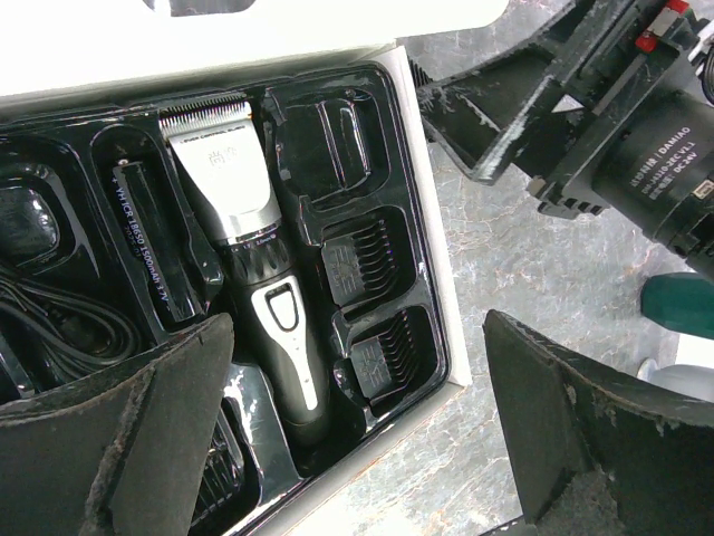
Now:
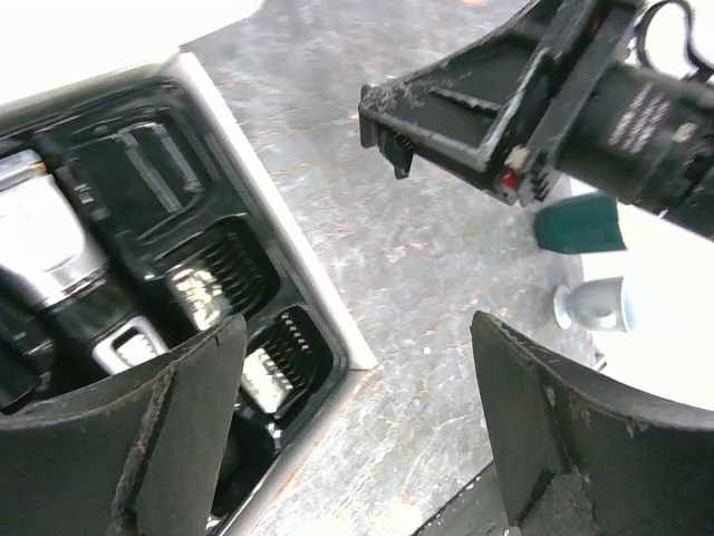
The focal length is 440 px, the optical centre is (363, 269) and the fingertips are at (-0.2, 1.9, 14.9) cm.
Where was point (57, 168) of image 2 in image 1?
[263, 122]
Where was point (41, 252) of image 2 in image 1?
[236, 196]
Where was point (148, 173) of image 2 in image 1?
[334, 148]
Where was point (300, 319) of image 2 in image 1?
[415, 319]
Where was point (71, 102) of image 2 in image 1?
[298, 69]
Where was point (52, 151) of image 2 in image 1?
[268, 108]
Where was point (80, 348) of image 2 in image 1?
[239, 290]
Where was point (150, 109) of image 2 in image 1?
[353, 90]
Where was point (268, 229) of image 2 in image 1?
[419, 226]
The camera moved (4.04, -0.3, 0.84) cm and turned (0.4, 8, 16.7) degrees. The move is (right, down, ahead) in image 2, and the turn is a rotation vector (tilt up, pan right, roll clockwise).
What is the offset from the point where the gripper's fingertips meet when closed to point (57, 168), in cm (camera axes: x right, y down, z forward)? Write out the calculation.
Same point in image 1: (263, 122)
Lens distortion: small
Without the rotation = (263, 122) rotated by (-0.4, -8, -16.7) degrees = (157, 164)
Disparity in x = 157 - 57 = 100 px
Pixels from centre = 157 - 363 = -206 px
Depth = (focal length * move right - pixels from centre * move ahead) / disparity = (440 * 4.04 - (-206) * 0.84) / 100 = (1777.6 - (-173.04)) / 100 = 1950.64 / 100 = 19.5 cm
Right of the camera ≈ -13.8 cm
Down from the camera ≈ -4.6 cm
From the fingertips = (right, down, depth) - fingertips = (-13.8, -4.6, 19.5) - (-0.2, 1.9, 14.9) = (-13.6, -6.5, 4.6) cm
Between the fingers? no
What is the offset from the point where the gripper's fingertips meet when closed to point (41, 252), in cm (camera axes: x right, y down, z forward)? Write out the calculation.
Same point in image 1: (236, 196)
Lens distortion: small
Without the rotation = (236, 196) rotated by (-0.4, -8, -16.7) degrees = (151, 246)
Disparity in x = 151 - 41 = 110 px
Pixels from centre = 151 - 363 = -212 px
Depth = (focal length * move right - pixels from centre * move ahead) / disparity = (440 * 4.04 - (-212) * 0.84) / 110 = (1777.6 - (-178.08)) / 110 = 1955.68 / 110 = 17.8 cm
Right of the camera ≈ -13.2 cm
Down from the camera ≈ -0.7 cm
From the fingertips = (right, down, depth) - fingertips = (-13.2, -0.7, 17.8) - (-0.2, 1.9, 14.9) = (-13.0, -2.6, 2.9) cm
Between the fingers? no
